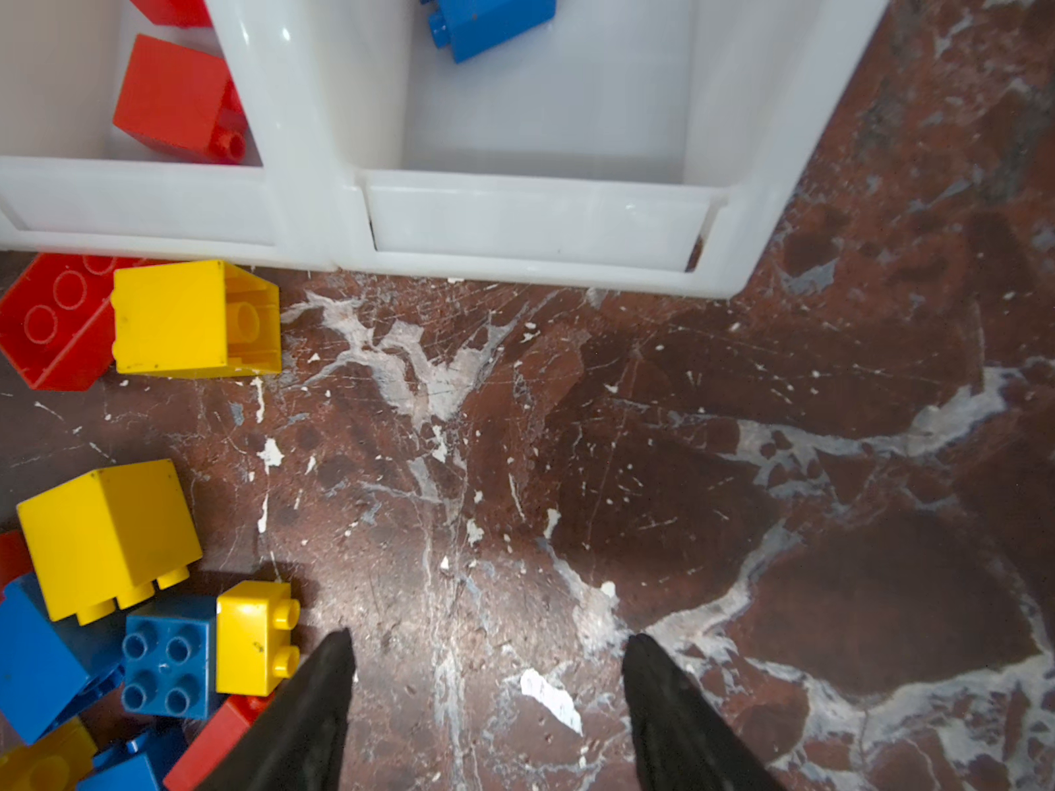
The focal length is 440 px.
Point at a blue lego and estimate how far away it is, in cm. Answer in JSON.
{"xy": [43, 666], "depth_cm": 14.6}
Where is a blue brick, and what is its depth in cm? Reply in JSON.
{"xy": [153, 748], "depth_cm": 16.2}
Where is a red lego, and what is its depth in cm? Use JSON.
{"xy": [179, 111], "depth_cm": 15.6}
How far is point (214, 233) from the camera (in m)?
0.137
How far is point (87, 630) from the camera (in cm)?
15.3
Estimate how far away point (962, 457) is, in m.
0.145
